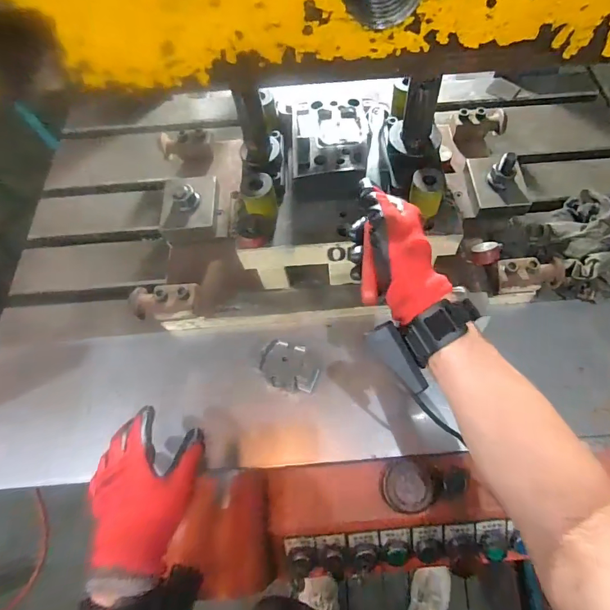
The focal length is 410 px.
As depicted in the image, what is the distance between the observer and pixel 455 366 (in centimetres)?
33.7

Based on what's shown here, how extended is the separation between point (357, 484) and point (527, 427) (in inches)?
10.75

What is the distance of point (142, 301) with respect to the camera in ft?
1.927

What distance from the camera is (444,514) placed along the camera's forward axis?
1.623 ft

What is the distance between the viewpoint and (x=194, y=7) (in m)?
0.158

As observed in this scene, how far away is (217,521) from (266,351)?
7.98 inches

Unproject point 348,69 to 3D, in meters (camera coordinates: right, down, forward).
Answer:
(0.020, -0.106, 0.179)

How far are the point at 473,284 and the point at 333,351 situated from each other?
0.222 m

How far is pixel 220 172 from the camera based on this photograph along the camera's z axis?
730mm

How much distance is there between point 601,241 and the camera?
21.86 inches

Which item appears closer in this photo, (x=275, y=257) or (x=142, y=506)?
(x=142, y=506)

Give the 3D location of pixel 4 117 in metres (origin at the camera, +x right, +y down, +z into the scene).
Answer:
(-1.188, -0.750, 1.701)

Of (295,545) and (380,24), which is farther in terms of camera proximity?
(295,545)

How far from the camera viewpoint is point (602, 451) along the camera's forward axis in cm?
47.0

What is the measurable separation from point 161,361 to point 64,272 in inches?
9.42

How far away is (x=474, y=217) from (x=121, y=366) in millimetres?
569

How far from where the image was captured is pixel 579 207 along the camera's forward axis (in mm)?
606

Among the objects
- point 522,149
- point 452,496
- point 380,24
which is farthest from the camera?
point 522,149

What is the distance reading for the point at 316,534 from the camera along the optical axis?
1.692 feet

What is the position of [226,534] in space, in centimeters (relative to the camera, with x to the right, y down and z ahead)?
(-8.6, 25.9, 47.9)

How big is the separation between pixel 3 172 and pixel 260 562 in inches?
76.18

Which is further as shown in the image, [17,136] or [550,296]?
[17,136]

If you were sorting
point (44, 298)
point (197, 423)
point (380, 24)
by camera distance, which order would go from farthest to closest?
1. point (44, 298)
2. point (197, 423)
3. point (380, 24)
